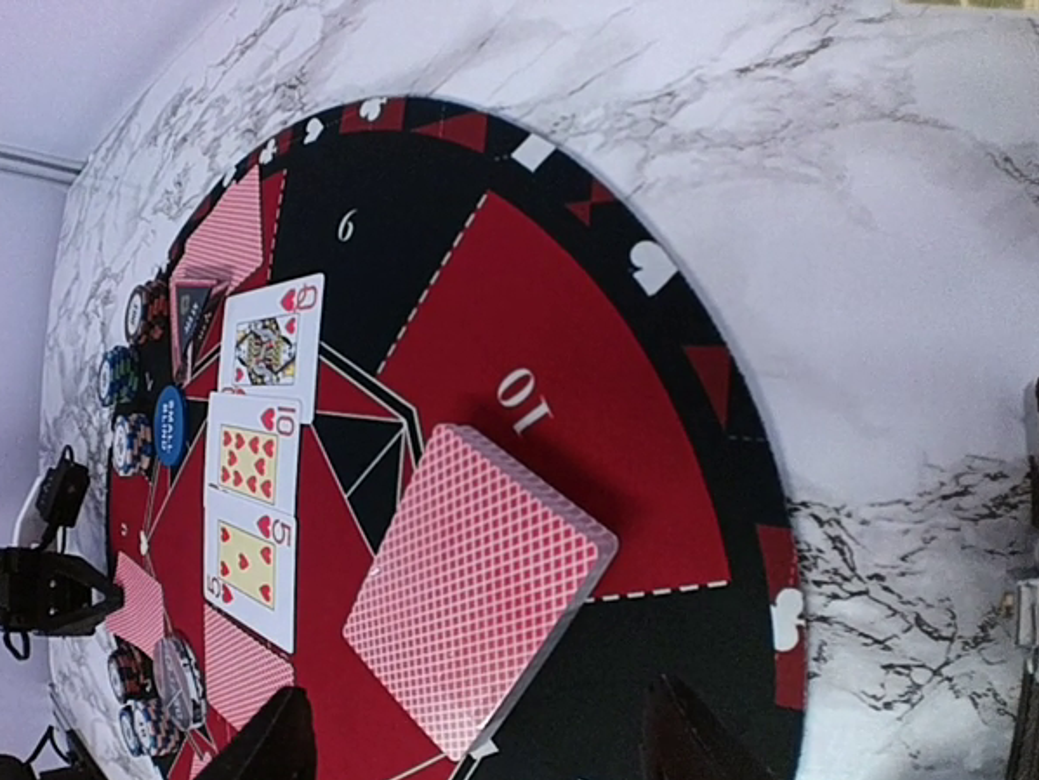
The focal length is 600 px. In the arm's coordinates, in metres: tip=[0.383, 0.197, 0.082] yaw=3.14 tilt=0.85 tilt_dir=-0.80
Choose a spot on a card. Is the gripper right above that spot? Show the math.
Card: pixel (247, 539)
Spot straight below the gripper: (641, 630)
Offset right in the image ≈ -0.193 m
Offset up in the image ≈ 0.014 m
Image right, in the arm's axes = (cos(yaw), sin(yaw)) = (cos(3.14), sin(3.14)) = (-1.000, 0.002)
Image up, in the arm's axes = (-sin(yaw), cos(yaw)) = (-0.002, -1.000)
Move = offset right · image right + offset up · image up = -0.193 · (-1.000, 0.002) + 0.014 · (-0.002, -1.000) = (0.193, -0.014) m
New position = tip + move = (0.383, 0.197) + (0.193, -0.014) = (0.576, 0.183) m
Distance to move = √(0.193² + (-0.014)²) = 0.194 m
Lined up (within 0.02 m)? 0.194 ≥ 0.02, so no
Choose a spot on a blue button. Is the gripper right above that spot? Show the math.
Blue button: pixel (169, 424)
Spot straight below the gripper: (641, 630)
Offset right in the image ≈ -0.282 m
Offset up in the image ≈ 0.075 m
Image right, in the arm's axes = (cos(yaw), sin(yaw)) = (cos(3.14), sin(3.14)) = (-1.000, 0.002)
Image up, in the arm's axes = (-sin(yaw), cos(yaw)) = (-0.002, -1.000)
Move = offset right · image right + offset up · image up = -0.282 · (-1.000, 0.002) + 0.075 · (-0.002, -1.000) = (0.282, -0.076) m
New position = tip + move = (0.383, 0.197) + (0.282, -0.076) = (0.665, 0.121) m
Distance to move = √(0.282² + (-0.076)²) = 0.292 m
Lined up (within 0.02 m)? 0.292 ≥ 0.02, so no
